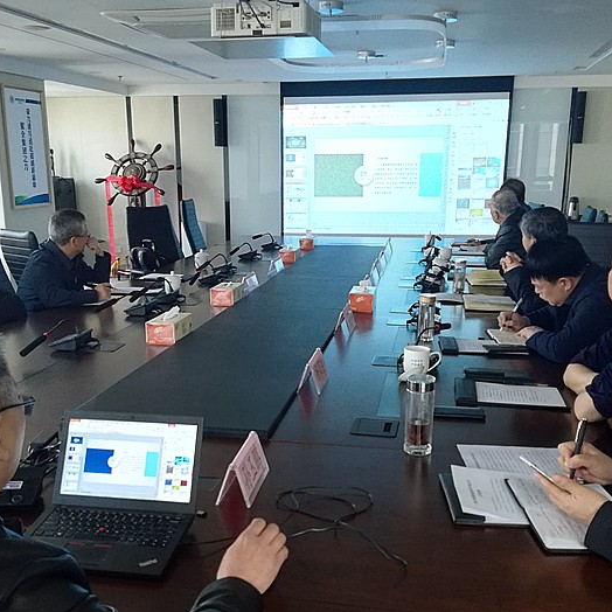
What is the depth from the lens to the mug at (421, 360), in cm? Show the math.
Edges: (402, 361), (441, 361)
Actual size across the view ≈ 13.3 cm
Size in the image = 441 − 402 = 39 px
Focal length ≈ 730 px
Depth = focal length × actual size / size in the image = 730 × 13.3 / 39 = 248.9 cm
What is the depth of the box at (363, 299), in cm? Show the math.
Edges: (361, 285), (361, 313)
Actual size across the view ≈ 13.9 cm
Size in the image = 313 − 285 = 28 px
Depth = focal length × actual size / size in the image = 730 × 13.9 / 28 = 362.4 cm
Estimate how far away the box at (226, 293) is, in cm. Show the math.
Edges: (209, 294), (242, 294)
Actual size across the view ≈ 16.9 cm
Size in the image = 242 − 209 = 33 px
Depth = focal length × actual size / size in the image = 730 × 16.9 / 33 = 373.8 cm
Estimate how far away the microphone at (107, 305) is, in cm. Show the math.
Edges: (92, 310), (123, 296)
Actual size across the view ≈ 15.3 cm
Size in the image = √((123 − 92)² + (310 − 296)²) = 34 px
Depth = focal length × actual size / size in the image = 730 × 15.3 / 34 = 328.5 cm
